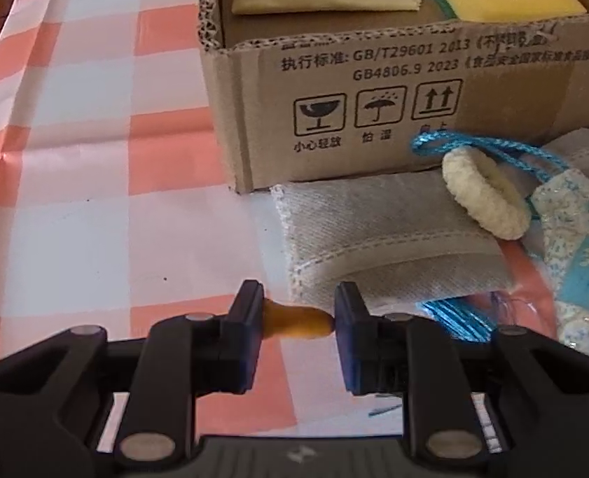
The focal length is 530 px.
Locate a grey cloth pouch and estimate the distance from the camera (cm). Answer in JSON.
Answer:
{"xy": [377, 231], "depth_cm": 19.3}

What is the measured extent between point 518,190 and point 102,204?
7.00 inches

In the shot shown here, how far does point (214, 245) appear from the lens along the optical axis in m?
0.210

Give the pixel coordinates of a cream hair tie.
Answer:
(482, 193)

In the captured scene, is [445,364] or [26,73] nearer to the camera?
[445,364]

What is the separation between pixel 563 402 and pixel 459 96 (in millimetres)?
155

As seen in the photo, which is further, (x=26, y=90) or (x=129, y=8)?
(x=129, y=8)

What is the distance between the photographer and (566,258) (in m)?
0.175

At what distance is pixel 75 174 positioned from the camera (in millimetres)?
228

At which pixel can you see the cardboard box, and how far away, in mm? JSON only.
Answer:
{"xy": [447, 91], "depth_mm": 190}

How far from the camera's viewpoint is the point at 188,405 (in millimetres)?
71

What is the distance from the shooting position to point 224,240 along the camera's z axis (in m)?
0.211

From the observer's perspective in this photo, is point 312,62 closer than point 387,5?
Yes

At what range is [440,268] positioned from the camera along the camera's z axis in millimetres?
184

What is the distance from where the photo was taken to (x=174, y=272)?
7.94 inches

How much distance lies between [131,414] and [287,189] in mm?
158

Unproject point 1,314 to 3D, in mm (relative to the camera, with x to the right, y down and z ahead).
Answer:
(-116, 34, 185)

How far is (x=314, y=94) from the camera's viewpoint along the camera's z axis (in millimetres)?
181

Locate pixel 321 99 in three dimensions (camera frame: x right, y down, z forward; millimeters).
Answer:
(10, -50, 183)
